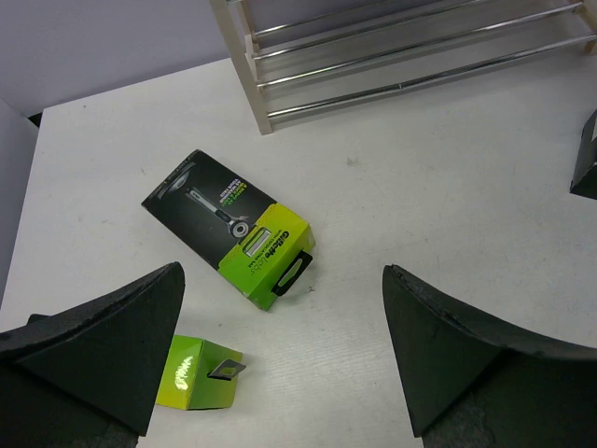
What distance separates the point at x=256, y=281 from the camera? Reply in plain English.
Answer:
Estimated at 0.360 metres.
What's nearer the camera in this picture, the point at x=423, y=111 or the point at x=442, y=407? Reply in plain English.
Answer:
The point at x=442, y=407 is nearer.
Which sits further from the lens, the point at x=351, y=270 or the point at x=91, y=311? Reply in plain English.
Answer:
I'd go with the point at x=351, y=270.
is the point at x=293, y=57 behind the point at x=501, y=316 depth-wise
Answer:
Yes.
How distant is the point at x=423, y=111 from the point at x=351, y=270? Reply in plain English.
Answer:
Approximately 0.236 metres.
